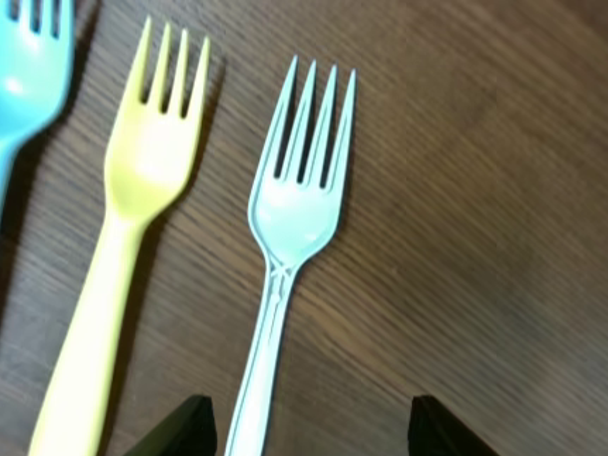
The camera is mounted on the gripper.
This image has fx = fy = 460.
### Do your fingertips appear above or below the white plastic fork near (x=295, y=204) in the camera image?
Below

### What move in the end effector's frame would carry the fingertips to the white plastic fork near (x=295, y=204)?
Left: 0.006 m, up: 0.023 m, forward: 0.067 m

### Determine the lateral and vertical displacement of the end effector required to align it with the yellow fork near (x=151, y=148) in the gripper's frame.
Left: 0.051 m, up: 0.039 m

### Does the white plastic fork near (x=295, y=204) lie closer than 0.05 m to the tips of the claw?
Nope

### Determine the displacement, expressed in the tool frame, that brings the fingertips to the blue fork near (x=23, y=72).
Left: 0.087 m, up: 0.062 m, forward: 0.075 m

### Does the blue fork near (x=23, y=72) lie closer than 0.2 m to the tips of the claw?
Yep

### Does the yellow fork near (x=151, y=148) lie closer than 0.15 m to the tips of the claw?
Yep

